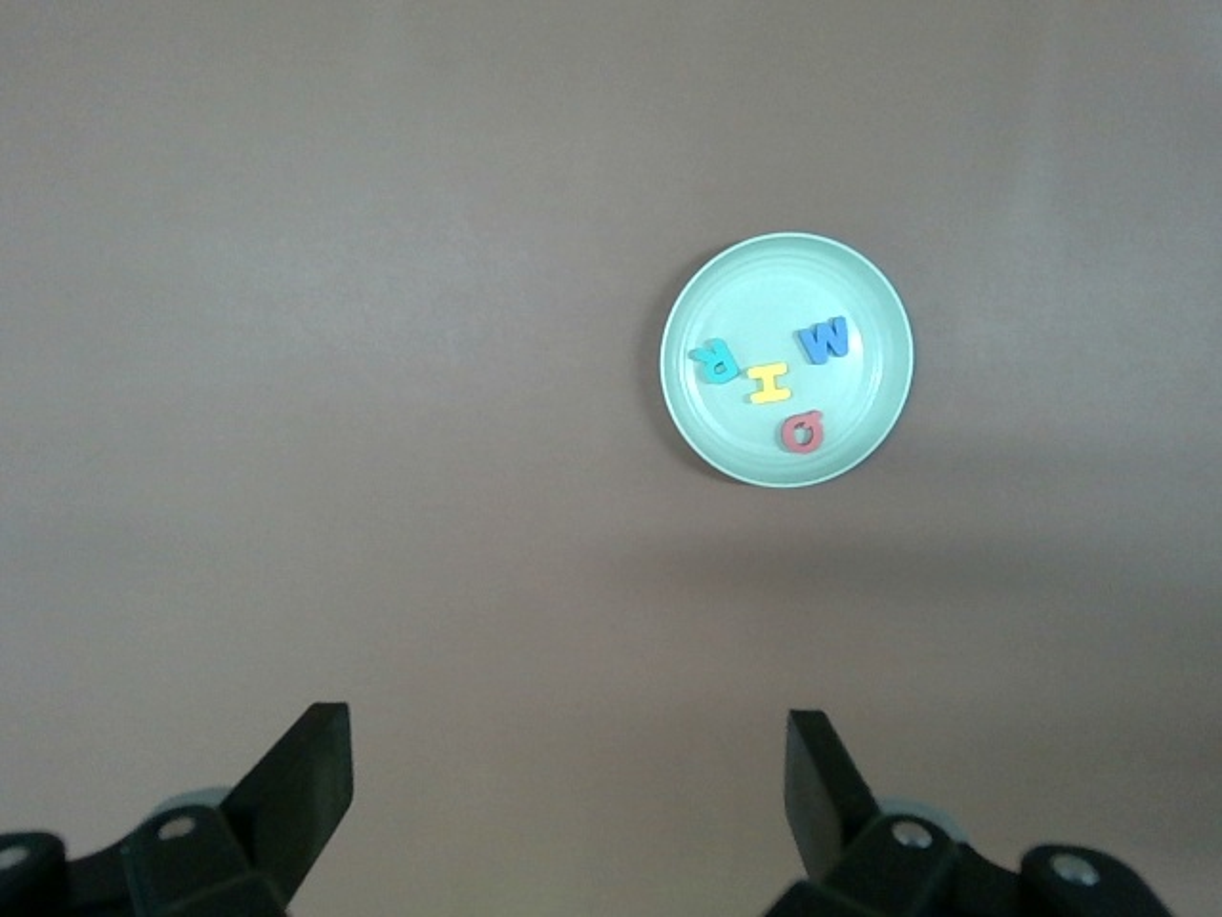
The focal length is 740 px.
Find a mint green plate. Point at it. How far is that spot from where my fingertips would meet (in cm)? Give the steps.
Where the fingertips would meet: at (570, 746), depth ≈ 16.4 cm
Mint green plate: at (795, 300), depth ≈ 59.5 cm
Ahead = object depth - fingertip depth = 59.5 - 16.4 = 43.1 cm
Right of the fingertips ≈ 15.4 cm
Down from the fingertips ≈ -19.6 cm
Total distance = sqrt(ahead^2 + right^2 + down^2) = sqrt(43.1^2 + 15.4^2 + (-19.6)^2) = 49.8 cm
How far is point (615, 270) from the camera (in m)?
0.595
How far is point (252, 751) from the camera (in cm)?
64.8
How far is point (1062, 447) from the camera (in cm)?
62.0
